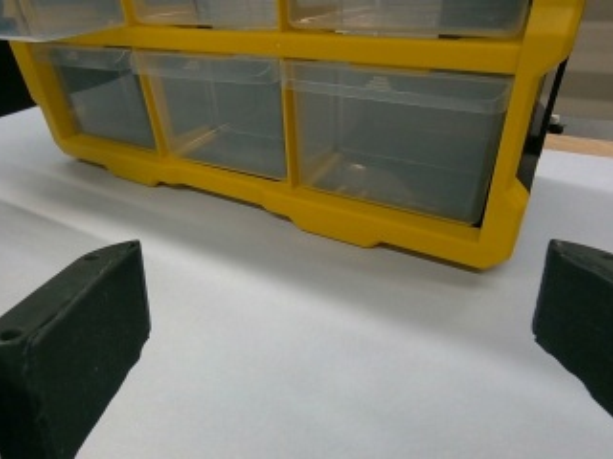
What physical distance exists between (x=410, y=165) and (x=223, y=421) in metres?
0.157

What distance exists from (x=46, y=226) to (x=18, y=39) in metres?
0.124

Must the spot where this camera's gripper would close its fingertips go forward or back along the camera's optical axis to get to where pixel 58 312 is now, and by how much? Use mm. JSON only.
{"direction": "back", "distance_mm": 47}

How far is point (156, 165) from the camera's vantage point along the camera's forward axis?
322 millimetres

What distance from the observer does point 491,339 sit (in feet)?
0.635

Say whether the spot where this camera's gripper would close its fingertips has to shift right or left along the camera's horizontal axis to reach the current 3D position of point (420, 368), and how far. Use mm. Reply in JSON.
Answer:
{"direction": "right", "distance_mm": 42}

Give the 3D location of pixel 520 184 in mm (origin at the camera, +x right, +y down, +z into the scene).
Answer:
(105, -22, 204)

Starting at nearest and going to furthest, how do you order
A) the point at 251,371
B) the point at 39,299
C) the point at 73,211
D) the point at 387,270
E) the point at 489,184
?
the point at 39,299, the point at 251,371, the point at 489,184, the point at 387,270, the point at 73,211

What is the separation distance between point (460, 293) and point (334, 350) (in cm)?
7.7

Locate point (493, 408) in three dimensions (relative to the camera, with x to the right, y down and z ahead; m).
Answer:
(0.074, 0.071, 0.165)

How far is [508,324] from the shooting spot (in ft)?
0.659

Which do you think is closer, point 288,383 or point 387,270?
point 288,383

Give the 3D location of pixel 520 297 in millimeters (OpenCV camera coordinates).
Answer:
(110, 35, 215)

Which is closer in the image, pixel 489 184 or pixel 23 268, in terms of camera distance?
pixel 489 184

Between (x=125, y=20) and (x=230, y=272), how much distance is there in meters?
0.183

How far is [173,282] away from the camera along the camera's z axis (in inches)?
9.40

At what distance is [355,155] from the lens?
0.797 feet

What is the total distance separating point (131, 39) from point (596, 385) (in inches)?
11.97

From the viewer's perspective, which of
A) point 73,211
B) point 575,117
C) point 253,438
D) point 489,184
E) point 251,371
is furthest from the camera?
point 575,117

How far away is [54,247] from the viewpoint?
0.274 m

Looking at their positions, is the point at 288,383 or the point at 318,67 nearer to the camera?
the point at 288,383

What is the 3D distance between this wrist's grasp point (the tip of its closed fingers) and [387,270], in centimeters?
13.3

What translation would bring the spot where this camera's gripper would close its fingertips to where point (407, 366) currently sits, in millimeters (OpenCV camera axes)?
(36, 54, 71)

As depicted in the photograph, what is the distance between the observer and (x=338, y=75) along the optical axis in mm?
211

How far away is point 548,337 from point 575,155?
1.065ft

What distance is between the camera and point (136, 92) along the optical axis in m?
0.309

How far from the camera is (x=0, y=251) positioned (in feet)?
0.894
